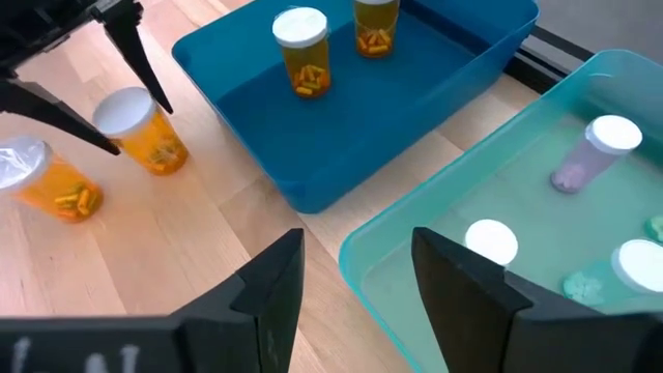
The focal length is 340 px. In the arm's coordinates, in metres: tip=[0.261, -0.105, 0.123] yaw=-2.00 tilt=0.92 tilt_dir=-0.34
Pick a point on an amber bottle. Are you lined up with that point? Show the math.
Amber bottle: at (145, 131)
Spot straight below the gripper: (370, 322)
Error right in the picture ≈ -0.163 m
Error up in the picture ≈ 0.130 m
Picture right, in the arm's axes = (cos(yaw), sin(yaw)) = (cos(-2.00), sin(-2.00)) = (-0.416, -0.909)
Picture up, in the arm's axes = (-sin(yaw), cos(yaw)) = (0.909, -0.416)
Move = error right × picture right + error up × picture up = -0.163 × (-0.416, -0.909) + 0.130 × (0.909, -0.416) = (0.186, 0.094) m
Goal = tip + move = (0.261, -0.105) + (0.186, 0.094) = (0.447, -0.011) m
Distance to move = √(0.186² + 0.094²) = 0.208 m
Lined up (within 0.02 m)? 0.208 ≥ 0.02, so no
